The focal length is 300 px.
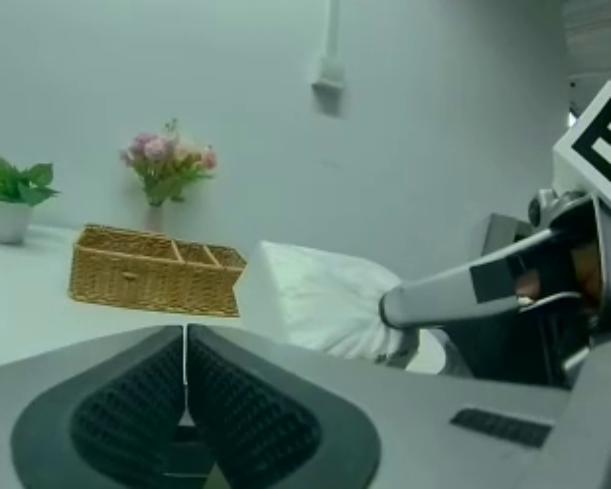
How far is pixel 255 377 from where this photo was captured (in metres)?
0.081

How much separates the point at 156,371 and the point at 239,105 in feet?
2.737

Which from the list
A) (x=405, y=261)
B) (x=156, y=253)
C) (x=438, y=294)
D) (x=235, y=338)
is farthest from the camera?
(x=405, y=261)

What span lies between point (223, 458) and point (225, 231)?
2.652 ft

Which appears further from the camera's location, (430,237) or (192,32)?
(430,237)

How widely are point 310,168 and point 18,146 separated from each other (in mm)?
880

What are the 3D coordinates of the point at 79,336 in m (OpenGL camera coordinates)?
(-0.282, -0.139, -0.318)

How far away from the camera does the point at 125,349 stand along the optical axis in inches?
3.24

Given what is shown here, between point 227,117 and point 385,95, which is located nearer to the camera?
point 227,117

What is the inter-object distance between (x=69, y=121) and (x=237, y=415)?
0.836 metres

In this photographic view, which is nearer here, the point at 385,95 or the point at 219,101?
the point at 219,101

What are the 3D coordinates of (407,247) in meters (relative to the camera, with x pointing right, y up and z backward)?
(0.398, -0.017, -1.251)

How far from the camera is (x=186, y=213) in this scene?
794 mm

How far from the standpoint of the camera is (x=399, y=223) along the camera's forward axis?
47.12 inches

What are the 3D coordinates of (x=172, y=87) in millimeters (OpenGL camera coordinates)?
(-338, 426, -676)

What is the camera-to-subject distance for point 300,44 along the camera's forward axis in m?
0.827

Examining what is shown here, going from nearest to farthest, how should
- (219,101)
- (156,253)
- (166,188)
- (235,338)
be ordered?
(235,338) < (156,253) < (166,188) < (219,101)

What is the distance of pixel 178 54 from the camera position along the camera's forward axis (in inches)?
25.87

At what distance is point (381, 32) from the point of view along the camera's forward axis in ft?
3.164

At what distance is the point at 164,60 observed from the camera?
643 mm

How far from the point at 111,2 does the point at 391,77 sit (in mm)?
969

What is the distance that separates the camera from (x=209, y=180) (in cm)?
80.1

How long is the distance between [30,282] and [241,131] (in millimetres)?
667
